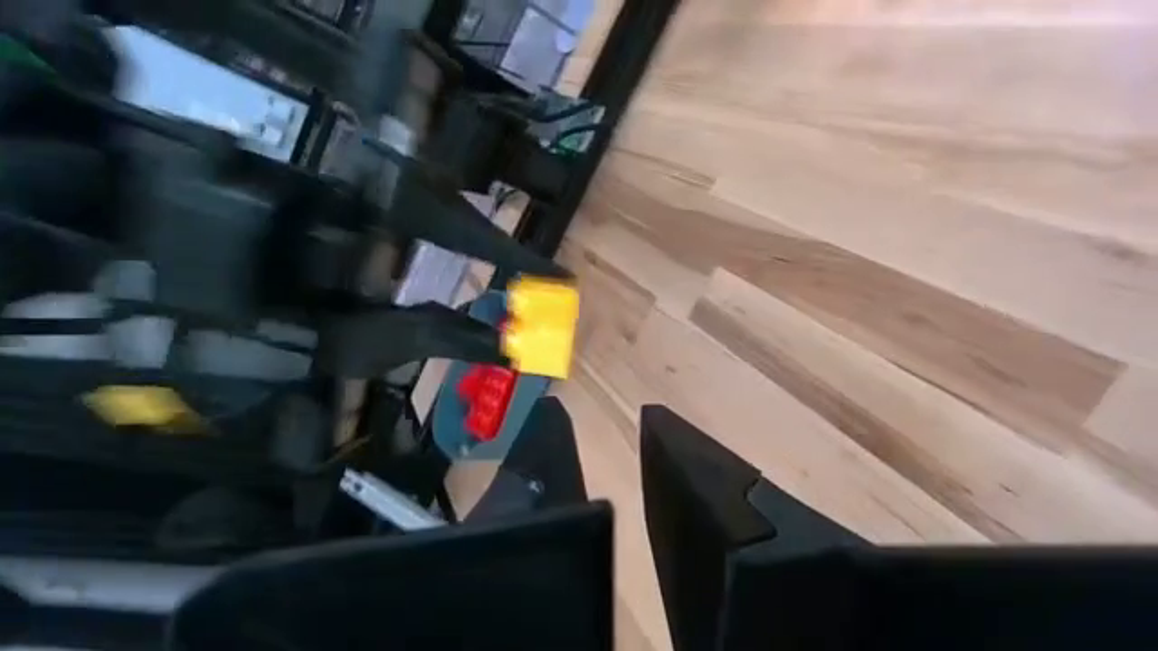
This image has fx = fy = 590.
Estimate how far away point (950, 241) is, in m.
0.293
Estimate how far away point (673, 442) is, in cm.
9.5
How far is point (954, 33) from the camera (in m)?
0.323
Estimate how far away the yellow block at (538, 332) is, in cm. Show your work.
Actual size ≈ 3.7 cm
Endpoints: (533, 372), (546, 279)
Size in the image = √((546 − 533)² + (372 − 279)²) = 94 px
Distance from the camera = focal length × actual size ÷ size in the image = 590 × 3.7 ÷ 94 = 23.2 cm
